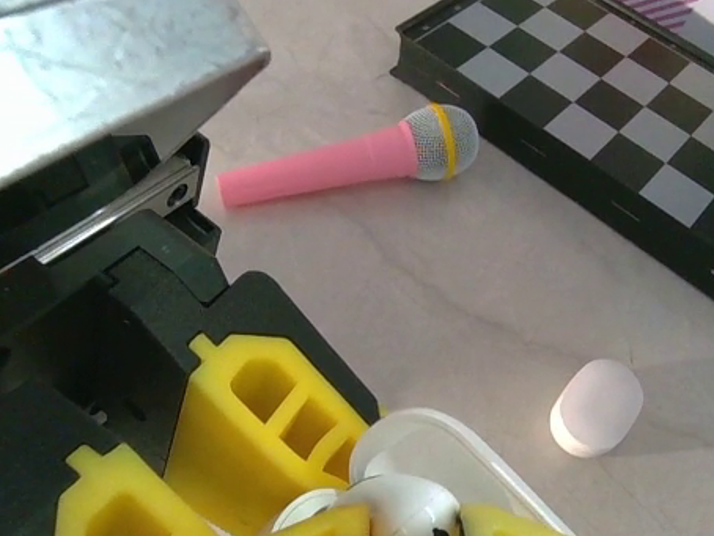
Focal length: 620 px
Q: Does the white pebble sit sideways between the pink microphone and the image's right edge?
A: yes
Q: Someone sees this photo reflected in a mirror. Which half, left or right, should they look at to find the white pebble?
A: left
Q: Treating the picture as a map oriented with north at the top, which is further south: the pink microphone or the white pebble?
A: the white pebble
